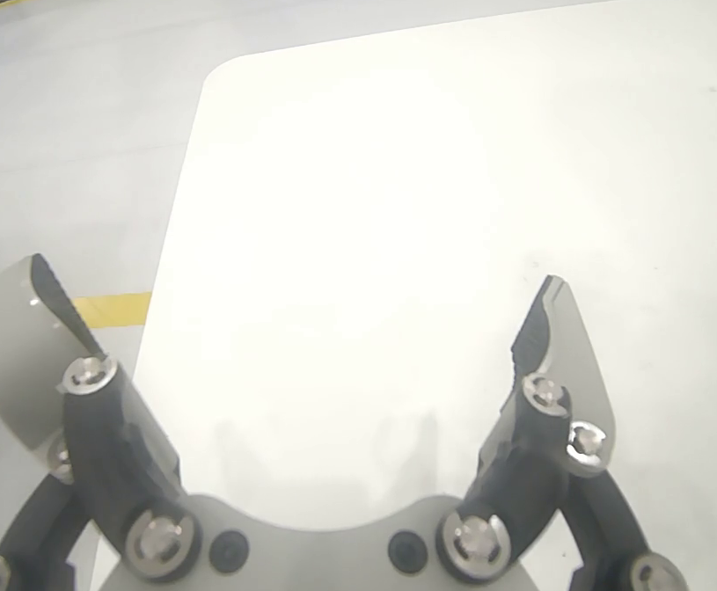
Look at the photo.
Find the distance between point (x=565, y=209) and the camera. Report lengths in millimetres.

about 341 mm

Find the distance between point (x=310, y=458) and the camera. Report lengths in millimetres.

about 266 mm

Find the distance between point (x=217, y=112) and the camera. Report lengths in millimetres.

about 452 mm

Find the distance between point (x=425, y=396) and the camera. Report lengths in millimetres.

about 278 mm

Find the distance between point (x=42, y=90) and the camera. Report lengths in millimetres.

about 1852 mm

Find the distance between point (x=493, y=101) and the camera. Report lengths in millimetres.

about 413 mm

